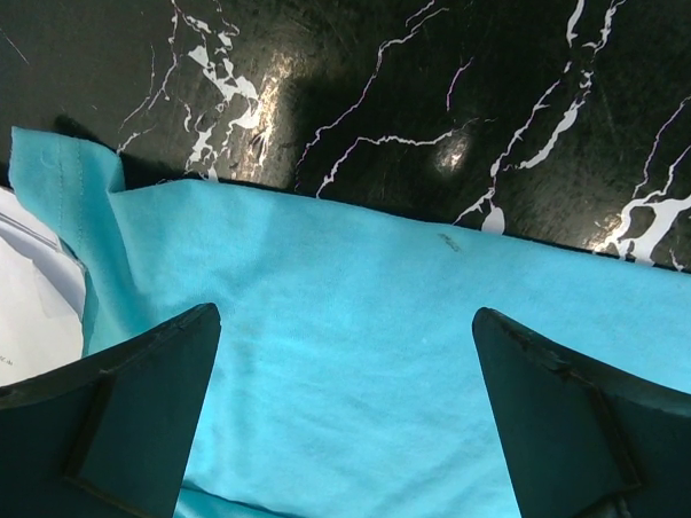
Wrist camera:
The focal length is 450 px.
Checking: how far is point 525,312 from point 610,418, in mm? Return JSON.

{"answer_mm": 109}

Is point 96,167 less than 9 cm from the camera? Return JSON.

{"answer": false}

